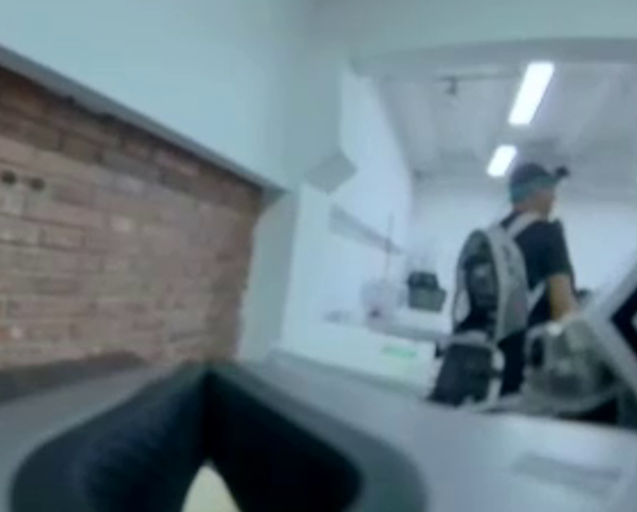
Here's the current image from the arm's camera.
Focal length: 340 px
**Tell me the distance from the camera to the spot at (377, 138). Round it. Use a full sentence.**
Looking through the camera, the spot at (377, 138) is about 3.3 meters away.

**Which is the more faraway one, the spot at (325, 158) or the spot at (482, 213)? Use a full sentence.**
In terms of distance to the camera, between the spot at (325, 158) and the spot at (482, 213) the larger belongs to the spot at (482, 213).

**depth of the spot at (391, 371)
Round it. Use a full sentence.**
The camera sees the spot at (391, 371) at a depth of 1.3 meters.

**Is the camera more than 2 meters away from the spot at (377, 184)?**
yes

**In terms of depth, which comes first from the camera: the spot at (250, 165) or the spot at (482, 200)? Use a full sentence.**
Comparing the spot at (250, 165) and the spot at (482, 200), the smaller distance from the camera belongs to the spot at (250, 165).

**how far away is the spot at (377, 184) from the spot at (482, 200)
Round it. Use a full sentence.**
From the spot at (482, 200) to the spot at (377, 184) it is 3.4 meters.

